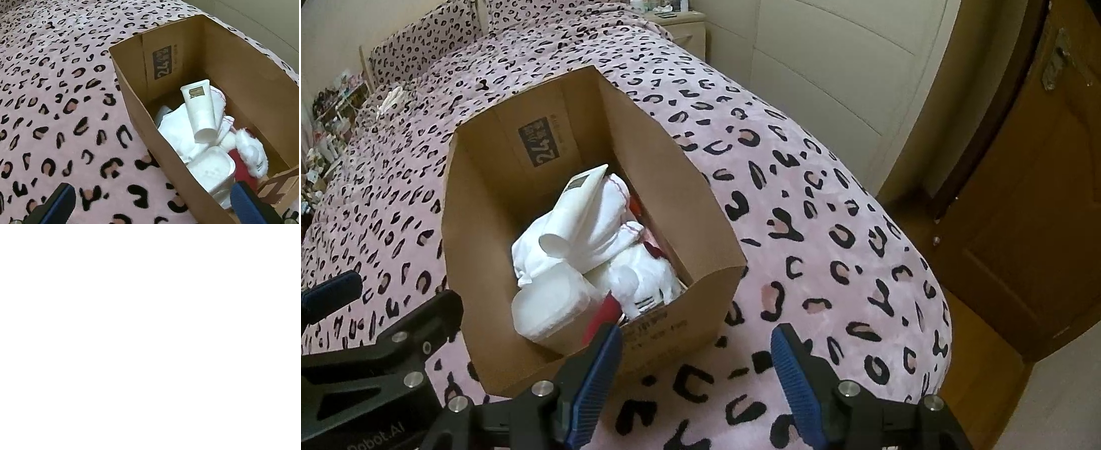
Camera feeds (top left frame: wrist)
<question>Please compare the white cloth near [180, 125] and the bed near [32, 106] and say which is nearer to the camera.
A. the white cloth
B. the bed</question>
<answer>A</answer>
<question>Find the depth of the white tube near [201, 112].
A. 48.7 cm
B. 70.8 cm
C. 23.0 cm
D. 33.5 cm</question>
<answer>C</answer>
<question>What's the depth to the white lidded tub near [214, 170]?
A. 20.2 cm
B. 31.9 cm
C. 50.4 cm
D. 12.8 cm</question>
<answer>A</answer>
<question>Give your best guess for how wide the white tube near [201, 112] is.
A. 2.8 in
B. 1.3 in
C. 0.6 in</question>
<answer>B</answer>
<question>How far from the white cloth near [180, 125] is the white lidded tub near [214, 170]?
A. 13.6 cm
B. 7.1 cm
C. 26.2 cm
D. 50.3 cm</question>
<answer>B</answer>
